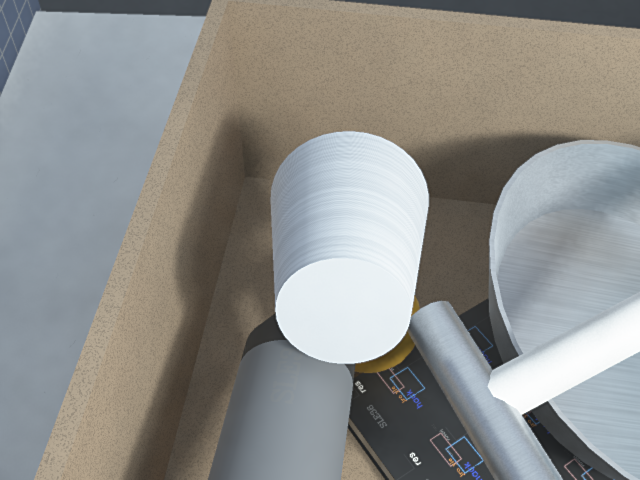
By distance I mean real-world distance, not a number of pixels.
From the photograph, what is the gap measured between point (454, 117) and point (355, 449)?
0.782 feet

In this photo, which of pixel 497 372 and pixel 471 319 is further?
pixel 471 319

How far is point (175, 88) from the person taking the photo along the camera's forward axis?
0.706 meters

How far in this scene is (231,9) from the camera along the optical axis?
20.10 inches

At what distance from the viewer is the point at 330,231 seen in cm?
36.5

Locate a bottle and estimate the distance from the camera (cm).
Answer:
(284, 413), 36.7 cm

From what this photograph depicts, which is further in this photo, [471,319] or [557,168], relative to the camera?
[471,319]

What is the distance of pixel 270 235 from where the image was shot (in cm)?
60.1

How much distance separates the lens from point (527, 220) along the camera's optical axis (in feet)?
1.664

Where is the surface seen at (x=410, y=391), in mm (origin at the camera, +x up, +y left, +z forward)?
(-97, -58, 502)

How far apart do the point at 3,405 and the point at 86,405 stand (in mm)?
217

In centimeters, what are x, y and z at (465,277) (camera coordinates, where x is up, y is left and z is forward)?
(-2.8, -10.7, 57.8)

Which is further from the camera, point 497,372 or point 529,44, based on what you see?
point 529,44

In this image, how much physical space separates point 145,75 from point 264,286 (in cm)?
26.2

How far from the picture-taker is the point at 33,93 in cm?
70.0

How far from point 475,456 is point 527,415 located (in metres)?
0.045

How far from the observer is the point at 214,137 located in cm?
51.2

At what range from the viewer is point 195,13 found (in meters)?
2.263
